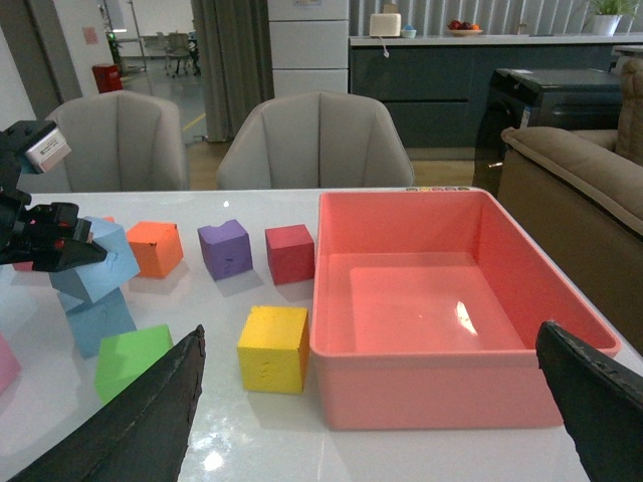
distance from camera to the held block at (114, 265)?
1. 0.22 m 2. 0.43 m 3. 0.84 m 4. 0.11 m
2.
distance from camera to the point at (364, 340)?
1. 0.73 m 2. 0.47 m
2.
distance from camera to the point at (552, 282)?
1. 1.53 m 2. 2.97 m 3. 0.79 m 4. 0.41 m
4.
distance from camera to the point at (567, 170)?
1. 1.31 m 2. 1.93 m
1.
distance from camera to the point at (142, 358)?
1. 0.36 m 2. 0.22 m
1.
